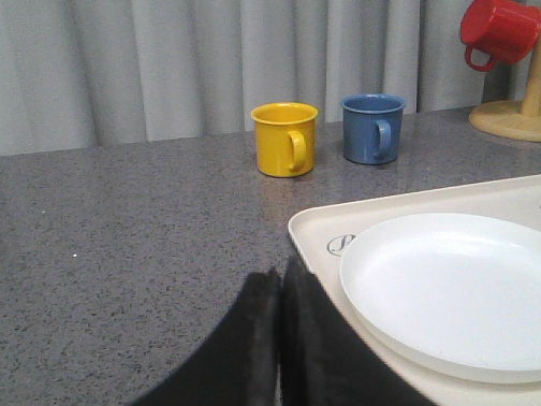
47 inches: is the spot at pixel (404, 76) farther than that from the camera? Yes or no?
No.

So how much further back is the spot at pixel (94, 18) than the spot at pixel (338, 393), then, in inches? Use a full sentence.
Compared with the spot at pixel (338, 393), the spot at pixel (94, 18) is farther from the lens by 23.8 inches.

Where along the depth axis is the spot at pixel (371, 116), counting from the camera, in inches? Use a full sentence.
Relative to the camera, the spot at pixel (371, 116) sits at a depth of 23.6 inches.

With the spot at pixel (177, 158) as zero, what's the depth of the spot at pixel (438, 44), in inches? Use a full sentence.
From the camera, the spot at pixel (438, 44) is more distant than the spot at pixel (177, 158) by 4.1 inches.

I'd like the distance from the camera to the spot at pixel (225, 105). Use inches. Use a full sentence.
The camera is separated from the spot at pixel (225, 105) by 30.1 inches.

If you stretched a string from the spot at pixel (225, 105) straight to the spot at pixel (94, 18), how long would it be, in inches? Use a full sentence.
Taking depth into account, the spot at pixel (225, 105) and the spot at pixel (94, 18) are 8.0 inches apart.

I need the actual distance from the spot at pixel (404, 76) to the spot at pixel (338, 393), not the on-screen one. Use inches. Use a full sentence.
The segment joining the spot at pixel (404, 76) and the spot at pixel (338, 393) has a length of 30.0 inches.

